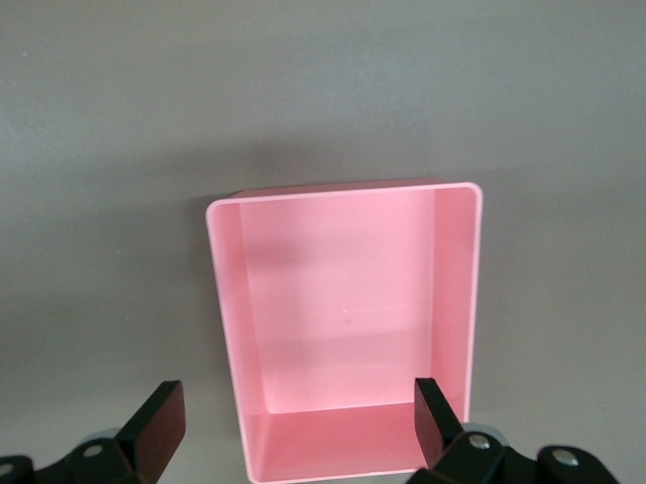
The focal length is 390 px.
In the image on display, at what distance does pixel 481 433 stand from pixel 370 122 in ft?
1.17

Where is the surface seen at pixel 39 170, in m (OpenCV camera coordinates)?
(-0.304, -0.078, 0.412)

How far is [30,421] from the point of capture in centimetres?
50.3

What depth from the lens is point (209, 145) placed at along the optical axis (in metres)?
0.41

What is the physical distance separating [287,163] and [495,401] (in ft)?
1.38

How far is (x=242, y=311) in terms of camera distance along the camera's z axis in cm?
43.0

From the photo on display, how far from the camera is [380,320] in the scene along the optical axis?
0.48 meters

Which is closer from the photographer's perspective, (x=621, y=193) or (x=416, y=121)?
(x=416, y=121)

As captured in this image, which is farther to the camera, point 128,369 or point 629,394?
point 629,394

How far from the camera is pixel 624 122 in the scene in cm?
42.5

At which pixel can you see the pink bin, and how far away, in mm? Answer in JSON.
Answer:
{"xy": [344, 303], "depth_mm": 474}

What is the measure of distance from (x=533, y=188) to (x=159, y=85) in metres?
0.42

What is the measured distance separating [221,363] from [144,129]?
0.949ft

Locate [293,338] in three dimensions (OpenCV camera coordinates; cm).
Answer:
(-4.0, 11.8, 48.6)

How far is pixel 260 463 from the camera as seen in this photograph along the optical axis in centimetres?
44.8

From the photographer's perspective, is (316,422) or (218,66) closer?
(218,66)

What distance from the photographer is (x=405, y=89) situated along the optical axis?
40.5 cm

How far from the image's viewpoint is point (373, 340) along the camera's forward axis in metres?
0.49
